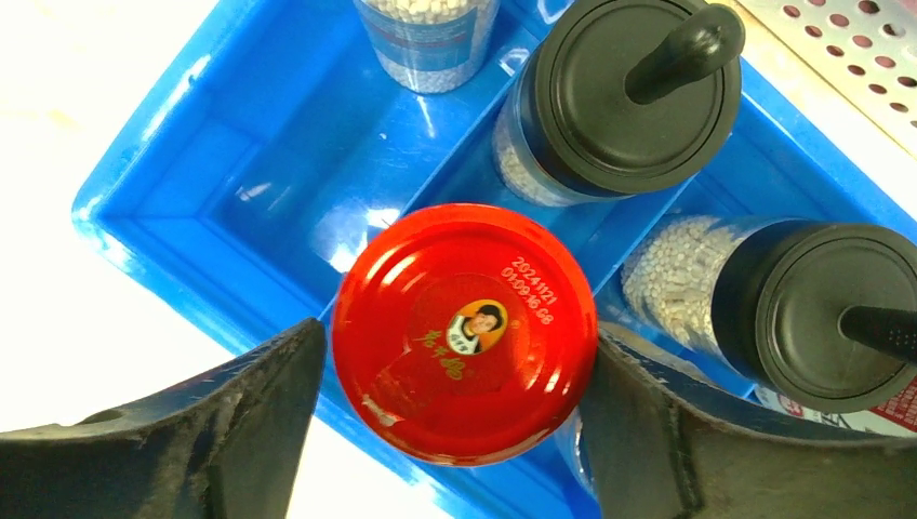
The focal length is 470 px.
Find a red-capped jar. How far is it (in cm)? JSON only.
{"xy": [466, 324], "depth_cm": 11.2}
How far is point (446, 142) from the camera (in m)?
0.24
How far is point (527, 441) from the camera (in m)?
0.12
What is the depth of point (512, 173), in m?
0.21
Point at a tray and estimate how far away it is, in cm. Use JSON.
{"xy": [278, 151], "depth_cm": 23.9}
